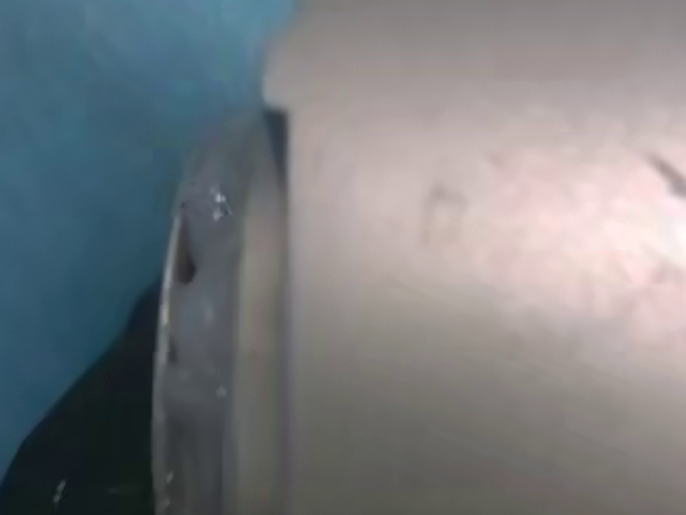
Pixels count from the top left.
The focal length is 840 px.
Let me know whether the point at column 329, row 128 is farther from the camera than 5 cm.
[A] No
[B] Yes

B

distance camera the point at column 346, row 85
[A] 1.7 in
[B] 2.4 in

B

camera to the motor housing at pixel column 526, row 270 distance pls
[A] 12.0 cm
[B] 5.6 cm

B

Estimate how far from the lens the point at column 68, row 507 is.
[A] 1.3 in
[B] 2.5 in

B

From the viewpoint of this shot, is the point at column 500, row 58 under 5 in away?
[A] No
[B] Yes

B

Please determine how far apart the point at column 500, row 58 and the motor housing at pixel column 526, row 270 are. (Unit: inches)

0.6 in

